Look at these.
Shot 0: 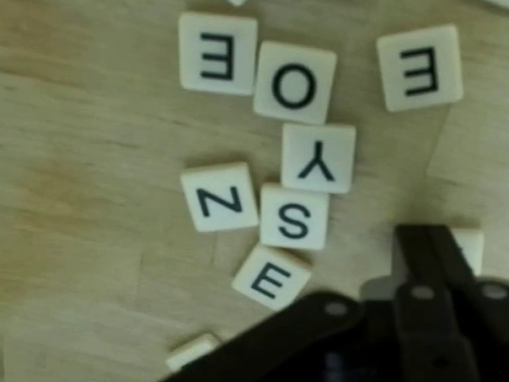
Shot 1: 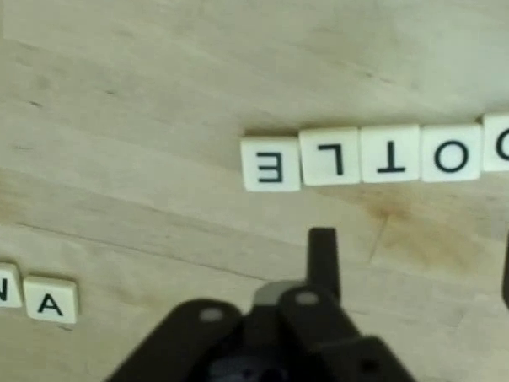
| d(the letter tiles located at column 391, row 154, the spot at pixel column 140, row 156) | 0.08 m. |
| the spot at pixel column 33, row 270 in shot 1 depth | 0.24 m. |
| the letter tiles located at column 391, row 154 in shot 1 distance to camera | 0.19 m. |
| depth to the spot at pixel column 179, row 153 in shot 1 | 0.20 m. |
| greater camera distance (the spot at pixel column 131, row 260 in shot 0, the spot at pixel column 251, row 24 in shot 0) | The spot at pixel column 131, row 260 in shot 0. |
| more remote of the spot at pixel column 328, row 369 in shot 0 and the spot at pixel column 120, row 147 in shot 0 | The spot at pixel column 120, row 147 in shot 0. |
